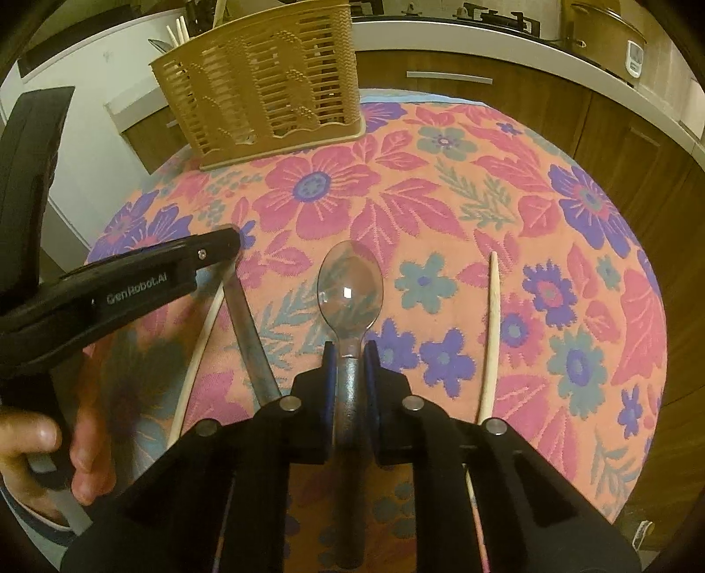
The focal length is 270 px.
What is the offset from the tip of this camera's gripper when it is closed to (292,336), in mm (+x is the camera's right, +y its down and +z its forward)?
(-32, -10, 10)

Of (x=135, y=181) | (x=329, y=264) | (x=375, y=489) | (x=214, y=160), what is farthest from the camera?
(x=135, y=181)

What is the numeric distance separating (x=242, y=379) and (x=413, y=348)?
0.295ft

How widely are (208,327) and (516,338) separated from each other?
0.571ft

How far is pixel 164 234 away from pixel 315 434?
0.227m

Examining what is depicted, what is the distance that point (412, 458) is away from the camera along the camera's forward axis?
6.7cm

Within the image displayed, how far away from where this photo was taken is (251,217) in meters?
0.192

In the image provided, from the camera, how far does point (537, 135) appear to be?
0.735 feet

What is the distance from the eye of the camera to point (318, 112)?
20.7 centimetres

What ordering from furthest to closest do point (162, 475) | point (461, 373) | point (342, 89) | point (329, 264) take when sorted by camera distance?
point (342, 89)
point (329, 264)
point (461, 373)
point (162, 475)

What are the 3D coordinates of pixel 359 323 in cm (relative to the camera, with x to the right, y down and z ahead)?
(0.4, 1.9, 13.5)

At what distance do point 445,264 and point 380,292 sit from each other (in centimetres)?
4.3

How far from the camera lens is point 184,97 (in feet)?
0.558

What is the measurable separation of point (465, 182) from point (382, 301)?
122mm

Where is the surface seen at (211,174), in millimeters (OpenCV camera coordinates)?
(-147, -118, 240)

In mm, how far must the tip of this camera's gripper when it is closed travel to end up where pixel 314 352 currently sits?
20

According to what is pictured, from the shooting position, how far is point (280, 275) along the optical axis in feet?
0.525

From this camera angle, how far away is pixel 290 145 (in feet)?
0.766

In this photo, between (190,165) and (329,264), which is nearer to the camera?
(329,264)

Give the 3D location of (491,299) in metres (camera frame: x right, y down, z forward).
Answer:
(0.075, 0.007, 0.133)

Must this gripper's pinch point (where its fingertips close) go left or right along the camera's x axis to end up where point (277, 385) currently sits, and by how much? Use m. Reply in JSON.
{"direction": "left", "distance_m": 0.038}

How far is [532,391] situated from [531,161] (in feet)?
0.699

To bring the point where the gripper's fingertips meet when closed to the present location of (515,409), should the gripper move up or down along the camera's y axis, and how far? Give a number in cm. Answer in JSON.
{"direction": "down", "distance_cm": 2.3}

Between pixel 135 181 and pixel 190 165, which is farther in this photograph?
pixel 135 181

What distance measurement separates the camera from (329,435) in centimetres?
7.1

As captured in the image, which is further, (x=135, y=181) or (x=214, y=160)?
(x=135, y=181)

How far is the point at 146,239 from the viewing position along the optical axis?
204 mm
